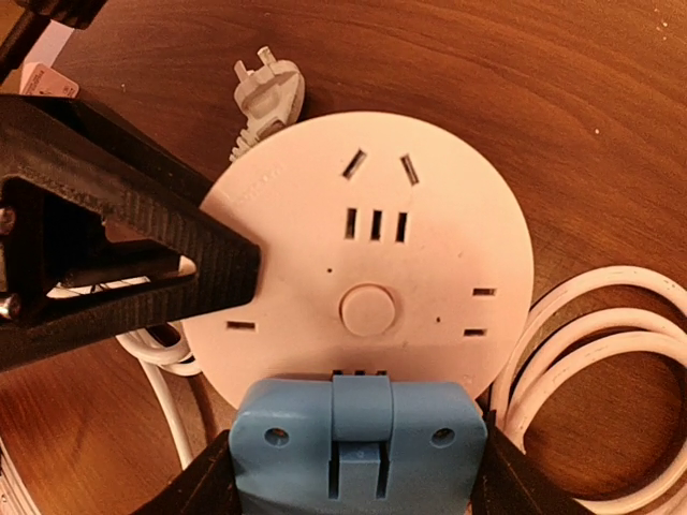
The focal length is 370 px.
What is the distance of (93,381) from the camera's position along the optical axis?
0.196 meters

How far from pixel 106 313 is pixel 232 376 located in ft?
0.130

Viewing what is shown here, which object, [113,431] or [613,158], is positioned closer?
[613,158]

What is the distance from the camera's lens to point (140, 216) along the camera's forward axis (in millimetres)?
69

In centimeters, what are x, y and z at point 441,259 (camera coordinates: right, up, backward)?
(2.4, -0.1, -9.2)

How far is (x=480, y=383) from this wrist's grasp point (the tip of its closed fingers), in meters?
0.043

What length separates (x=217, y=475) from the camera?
0.071 metres

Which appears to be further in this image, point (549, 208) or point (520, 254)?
point (549, 208)

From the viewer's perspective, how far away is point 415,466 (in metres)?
0.078

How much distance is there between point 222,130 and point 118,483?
0.786 feet

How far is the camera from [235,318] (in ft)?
0.302

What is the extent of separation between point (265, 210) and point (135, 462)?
200 mm

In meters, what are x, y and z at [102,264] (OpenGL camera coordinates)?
(-0.087, -0.003, -0.109)

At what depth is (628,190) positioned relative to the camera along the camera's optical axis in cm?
12.2

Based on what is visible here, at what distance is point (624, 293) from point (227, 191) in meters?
0.146

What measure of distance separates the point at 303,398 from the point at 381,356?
1.03 inches

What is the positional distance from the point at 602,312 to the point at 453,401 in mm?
78

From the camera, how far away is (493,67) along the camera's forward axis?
0.150 meters

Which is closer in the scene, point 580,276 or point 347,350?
point 347,350

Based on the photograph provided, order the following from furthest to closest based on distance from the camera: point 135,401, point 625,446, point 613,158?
point 135,401 → point 613,158 → point 625,446

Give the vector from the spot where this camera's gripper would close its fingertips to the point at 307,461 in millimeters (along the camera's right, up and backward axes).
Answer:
(-12, 5, 14)

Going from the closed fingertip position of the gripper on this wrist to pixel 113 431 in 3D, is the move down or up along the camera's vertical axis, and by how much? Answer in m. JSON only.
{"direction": "down", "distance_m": 0.061}

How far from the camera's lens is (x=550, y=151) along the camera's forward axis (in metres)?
0.135

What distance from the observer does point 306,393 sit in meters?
0.082

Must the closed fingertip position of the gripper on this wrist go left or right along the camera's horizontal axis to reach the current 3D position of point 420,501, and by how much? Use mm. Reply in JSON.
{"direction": "right", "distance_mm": 17}

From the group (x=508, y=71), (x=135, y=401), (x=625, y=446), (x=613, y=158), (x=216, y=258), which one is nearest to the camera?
(x=216, y=258)

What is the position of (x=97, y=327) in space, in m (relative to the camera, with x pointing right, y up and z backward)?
(-0.062, -0.018, -0.074)
